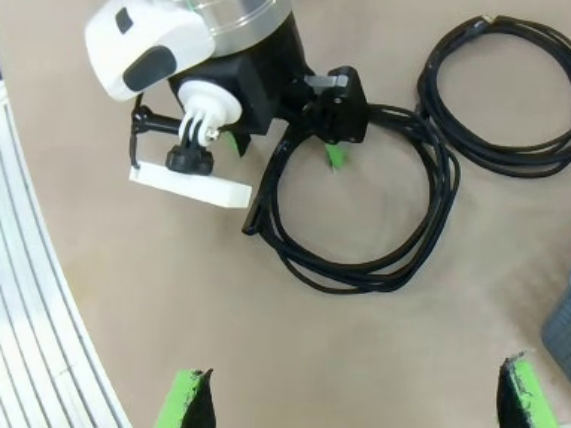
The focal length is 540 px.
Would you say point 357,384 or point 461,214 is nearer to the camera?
point 357,384

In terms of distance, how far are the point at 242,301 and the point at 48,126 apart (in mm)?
315

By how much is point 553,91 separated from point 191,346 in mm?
391

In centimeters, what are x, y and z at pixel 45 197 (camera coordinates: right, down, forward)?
(-24.9, -1.7, 52.1)

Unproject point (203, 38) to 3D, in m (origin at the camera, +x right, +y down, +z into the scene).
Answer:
(-0.046, -0.095, 0.280)

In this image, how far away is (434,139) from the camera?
0.424 meters

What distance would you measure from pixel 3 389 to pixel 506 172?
62.8cm

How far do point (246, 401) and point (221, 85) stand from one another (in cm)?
23.6

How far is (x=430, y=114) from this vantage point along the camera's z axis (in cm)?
45.3

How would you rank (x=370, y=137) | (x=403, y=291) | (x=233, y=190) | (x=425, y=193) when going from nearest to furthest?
(x=233, y=190) < (x=403, y=291) < (x=425, y=193) < (x=370, y=137)

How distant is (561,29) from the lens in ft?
1.545

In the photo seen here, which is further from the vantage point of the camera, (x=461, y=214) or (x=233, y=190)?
(x=461, y=214)

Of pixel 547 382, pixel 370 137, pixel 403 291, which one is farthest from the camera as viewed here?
pixel 370 137

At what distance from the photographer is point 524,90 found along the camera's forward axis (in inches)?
17.79

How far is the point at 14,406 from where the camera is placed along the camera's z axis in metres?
0.587

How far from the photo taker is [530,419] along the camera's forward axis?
0.327 ft

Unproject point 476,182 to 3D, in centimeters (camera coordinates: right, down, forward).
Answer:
(15.7, -2.6, 42.7)

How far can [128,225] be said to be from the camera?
483 mm

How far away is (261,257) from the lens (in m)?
0.442

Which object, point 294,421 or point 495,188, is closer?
point 294,421

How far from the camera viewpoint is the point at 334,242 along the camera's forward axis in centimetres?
43.3

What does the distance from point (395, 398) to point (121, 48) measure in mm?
299

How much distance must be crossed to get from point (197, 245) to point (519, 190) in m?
0.276
